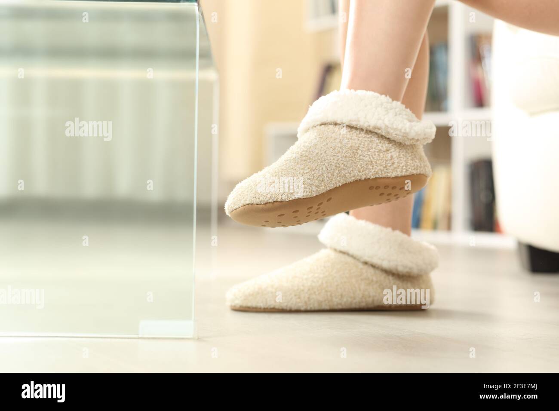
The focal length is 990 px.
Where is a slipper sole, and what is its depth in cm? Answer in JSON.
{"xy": [329, 202], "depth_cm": 116.5}
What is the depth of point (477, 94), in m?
2.842
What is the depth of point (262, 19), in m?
3.700
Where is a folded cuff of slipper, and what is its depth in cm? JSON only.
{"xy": [369, 115], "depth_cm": 117.4}
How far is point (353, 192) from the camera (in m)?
1.176
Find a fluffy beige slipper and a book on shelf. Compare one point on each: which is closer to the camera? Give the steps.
Fluffy beige slipper: pixel (346, 274), depth ~ 137.0 cm
Book on shelf: pixel (480, 69), depth ~ 282.1 cm
Comparison: 137.0 < 282.1
Closer to the camera: fluffy beige slipper
